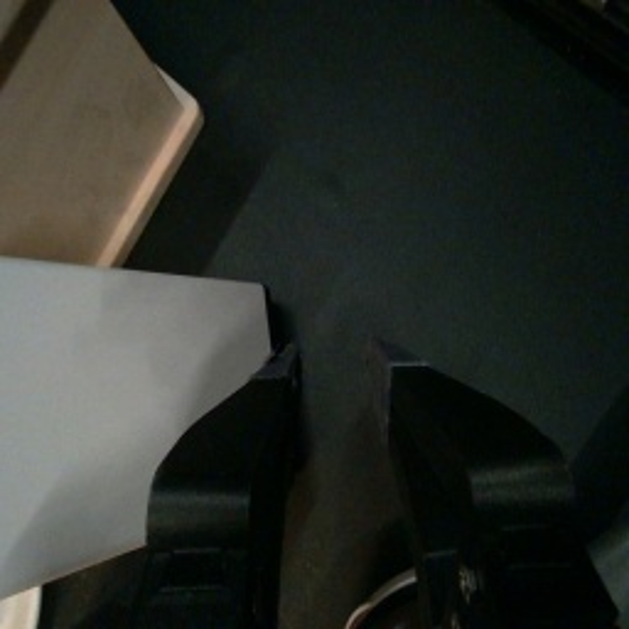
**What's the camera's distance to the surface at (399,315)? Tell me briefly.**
The depth is 17.9 cm.

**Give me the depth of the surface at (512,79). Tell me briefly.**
18.4 cm or so.

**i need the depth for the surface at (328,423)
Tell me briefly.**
Estimated at 18.0 cm.

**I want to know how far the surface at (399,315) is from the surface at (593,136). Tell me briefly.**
About 10.6 cm, straight-line.

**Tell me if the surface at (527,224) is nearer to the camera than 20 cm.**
Yes

